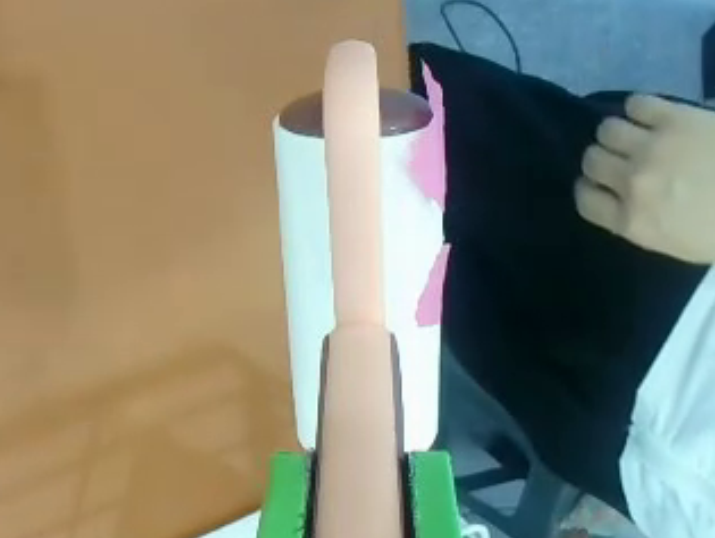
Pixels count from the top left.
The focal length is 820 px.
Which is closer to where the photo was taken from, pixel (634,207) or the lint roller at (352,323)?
lint roller at (352,323)
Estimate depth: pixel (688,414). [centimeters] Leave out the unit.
53.8
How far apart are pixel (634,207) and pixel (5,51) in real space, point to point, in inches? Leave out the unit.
13.5
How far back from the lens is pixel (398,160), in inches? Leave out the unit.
7.6
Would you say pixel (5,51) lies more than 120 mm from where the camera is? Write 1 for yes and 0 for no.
1
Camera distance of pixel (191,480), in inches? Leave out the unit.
15.6
